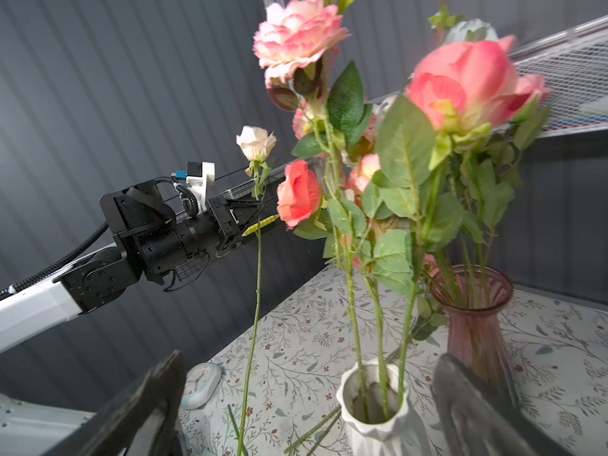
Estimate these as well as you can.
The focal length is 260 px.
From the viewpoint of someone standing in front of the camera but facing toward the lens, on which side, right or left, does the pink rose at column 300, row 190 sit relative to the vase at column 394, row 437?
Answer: right
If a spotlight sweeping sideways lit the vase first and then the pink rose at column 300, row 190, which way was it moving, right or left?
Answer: left
